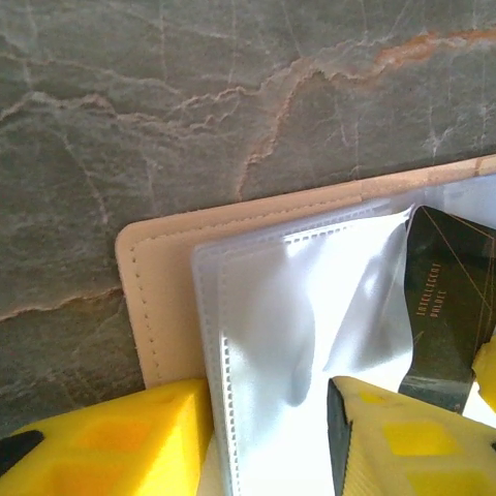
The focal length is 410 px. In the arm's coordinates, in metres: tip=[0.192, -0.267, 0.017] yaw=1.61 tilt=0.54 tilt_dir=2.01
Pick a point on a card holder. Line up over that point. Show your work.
Card holder: pixel (160, 300)
Where the gripper would land: (253, 393)
Error right in the image ~ -0.019 m
Error up in the image ~ 0.026 m
Image right, in the arm's axes = (cos(yaw), sin(yaw)) = (cos(1.61), sin(1.61)) = (-0.039, 0.999)
Image up, in the arm's axes = (-sin(yaw), cos(yaw)) = (-0.999, -0.039)
Move = error right * image right + error up * image up = -0.019 * (-0.039, 0.999) + 0.026 * (-0.999, -0.039) = (-0.025, -0.020) m
New position = tip + move = (0.192, -0.267) + (-0.025, -0.020) = (0.167, -0.287) m
Length of the move = sqrt((-0.025)**2 + (-0.020)**2) = 0.032 m
Lined up before moving (within 0.02 m)? 0.032 >= 0.02, so no
